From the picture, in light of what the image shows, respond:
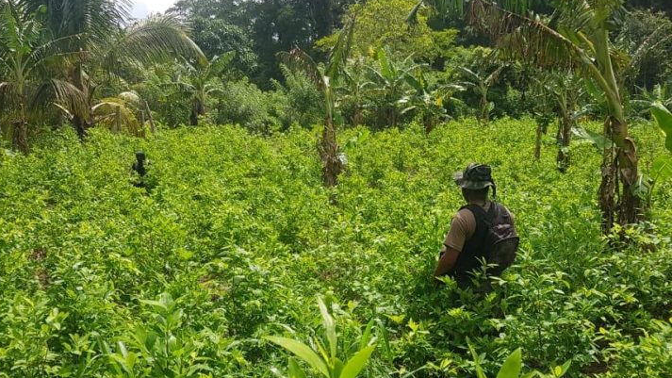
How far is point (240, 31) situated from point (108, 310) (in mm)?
36906

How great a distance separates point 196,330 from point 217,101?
21.4 meters

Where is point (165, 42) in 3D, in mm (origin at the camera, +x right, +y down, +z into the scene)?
(-4146, -3569, 14223)

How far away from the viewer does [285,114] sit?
78.0ft

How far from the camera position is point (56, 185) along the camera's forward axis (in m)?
9.67

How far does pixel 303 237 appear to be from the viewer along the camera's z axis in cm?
634

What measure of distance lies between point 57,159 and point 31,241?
6360 millimetres

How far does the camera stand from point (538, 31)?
6.40m

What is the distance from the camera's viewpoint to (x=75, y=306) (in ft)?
11.0

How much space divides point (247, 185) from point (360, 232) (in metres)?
3.82

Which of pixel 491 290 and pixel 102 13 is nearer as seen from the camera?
pixel 491 290

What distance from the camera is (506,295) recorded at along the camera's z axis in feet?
12.9

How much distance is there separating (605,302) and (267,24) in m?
40.8

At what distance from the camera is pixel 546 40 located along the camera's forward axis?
6402 millimetres

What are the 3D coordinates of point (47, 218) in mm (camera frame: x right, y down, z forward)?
(-3156, 332, 6412)

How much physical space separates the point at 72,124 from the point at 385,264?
1476 cm

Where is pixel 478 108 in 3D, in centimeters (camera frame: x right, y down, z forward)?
(607, -339, 2330)

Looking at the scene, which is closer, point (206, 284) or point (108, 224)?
point (206, 284)

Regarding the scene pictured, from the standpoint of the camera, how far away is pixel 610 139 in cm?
622

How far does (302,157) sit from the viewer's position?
12.3 m

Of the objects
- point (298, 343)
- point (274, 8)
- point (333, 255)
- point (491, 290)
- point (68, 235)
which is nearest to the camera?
point (298, 343)

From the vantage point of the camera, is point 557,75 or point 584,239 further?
point 557,75

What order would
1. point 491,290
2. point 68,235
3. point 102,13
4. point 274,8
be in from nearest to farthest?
point 491,290
point 68,235
point 102,13
point 274,8
